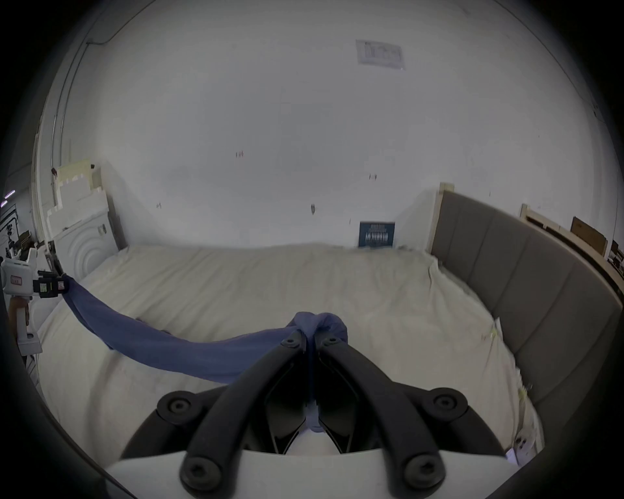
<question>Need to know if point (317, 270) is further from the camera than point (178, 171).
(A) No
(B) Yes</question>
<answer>(A) No</answer>
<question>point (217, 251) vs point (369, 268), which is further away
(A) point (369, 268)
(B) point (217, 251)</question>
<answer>(B) point (217, 251)</answer>
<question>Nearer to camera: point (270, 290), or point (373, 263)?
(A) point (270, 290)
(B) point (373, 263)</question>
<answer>(A) point (270, 290)</answer>
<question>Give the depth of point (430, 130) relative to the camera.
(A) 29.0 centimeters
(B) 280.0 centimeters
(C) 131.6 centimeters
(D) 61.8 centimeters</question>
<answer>(D) 61.8 centimeters</answer>
